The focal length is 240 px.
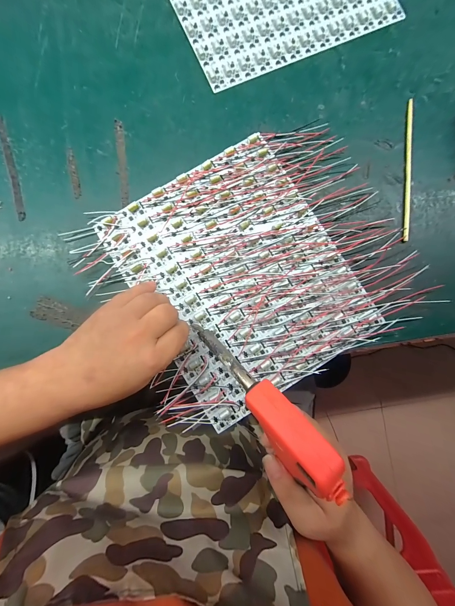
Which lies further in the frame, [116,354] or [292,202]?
[292,202]

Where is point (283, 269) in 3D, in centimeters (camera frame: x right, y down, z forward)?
(6.9, -4.1, 29.3)

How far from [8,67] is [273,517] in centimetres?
62.9

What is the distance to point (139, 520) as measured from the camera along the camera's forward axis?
0.722 feet

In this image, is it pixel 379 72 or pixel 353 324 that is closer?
pixel 353 324

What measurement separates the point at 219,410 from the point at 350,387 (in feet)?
4.243

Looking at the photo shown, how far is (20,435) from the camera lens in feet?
0.602

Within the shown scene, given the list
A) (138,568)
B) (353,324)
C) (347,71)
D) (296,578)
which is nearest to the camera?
(138,568)

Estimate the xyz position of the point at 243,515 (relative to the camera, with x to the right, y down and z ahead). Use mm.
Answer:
(16, 222, 247)

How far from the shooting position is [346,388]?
1340 mm

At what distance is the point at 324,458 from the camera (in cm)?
16.3

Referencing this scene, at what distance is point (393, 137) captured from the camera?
31.5cm

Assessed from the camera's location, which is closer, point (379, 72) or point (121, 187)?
point (121, 187)

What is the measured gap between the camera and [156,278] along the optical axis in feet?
0.943

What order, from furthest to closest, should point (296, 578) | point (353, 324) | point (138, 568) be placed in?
point (353, 324)
point (296, 578)
point (138, 568)

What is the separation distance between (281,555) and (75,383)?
0.769 ft

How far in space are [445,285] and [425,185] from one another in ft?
0.444

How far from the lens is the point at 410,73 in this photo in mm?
329

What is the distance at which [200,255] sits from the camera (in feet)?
0.955

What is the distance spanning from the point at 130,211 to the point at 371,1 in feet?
1.472

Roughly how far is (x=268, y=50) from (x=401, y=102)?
0.640 ft

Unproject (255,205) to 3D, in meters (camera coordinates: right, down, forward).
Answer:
(0.036, -0.122, 0.297)

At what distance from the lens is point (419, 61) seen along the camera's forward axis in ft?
1.090
